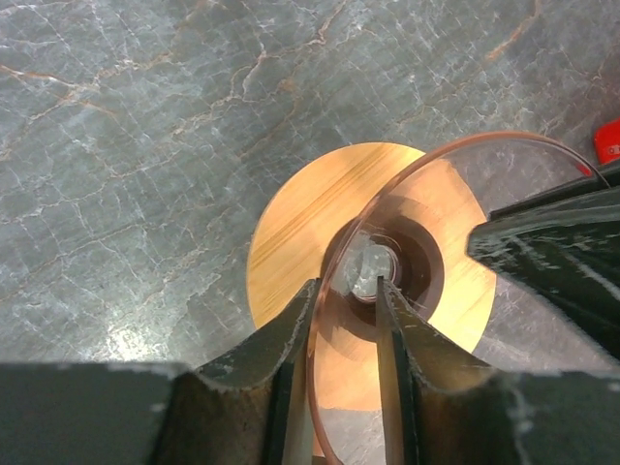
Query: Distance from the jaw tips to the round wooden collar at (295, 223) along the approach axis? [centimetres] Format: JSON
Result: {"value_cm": 3.4}
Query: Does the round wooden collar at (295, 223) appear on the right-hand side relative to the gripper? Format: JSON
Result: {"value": false}
